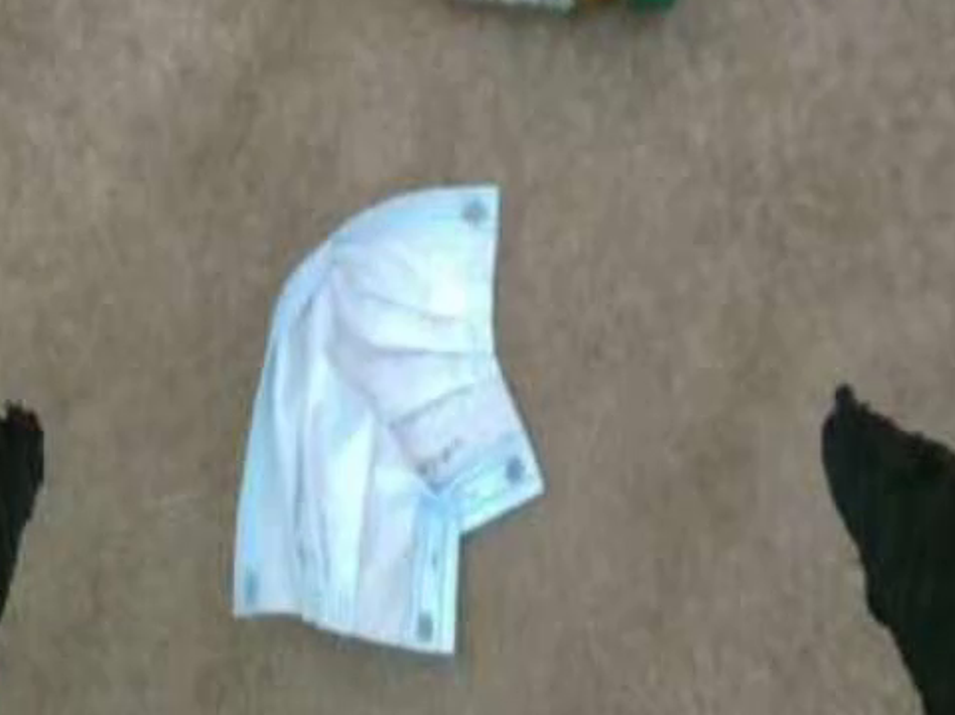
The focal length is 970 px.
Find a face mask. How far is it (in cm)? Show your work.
Location: (390, 443)
Endpoints: (262, 386), (522, 430)
Size in pixels = √((522 - 262)² + (430 - 386)²) = 264 px
Physical size ≈ 9.1 cm
Distance from the camera = focal length · physical size / size in pixels = 970 · 9.1 / 264 = 33.4 cm
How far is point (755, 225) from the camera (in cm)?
32.3
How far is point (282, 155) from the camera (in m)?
0.357
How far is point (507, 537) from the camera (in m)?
0.318
